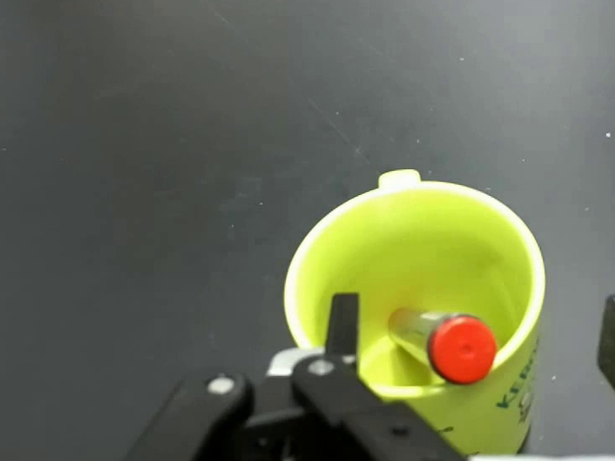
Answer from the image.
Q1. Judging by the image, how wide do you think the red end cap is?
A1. About 1.9 centimetres.

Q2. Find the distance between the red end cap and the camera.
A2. About 17.1 centimetres.

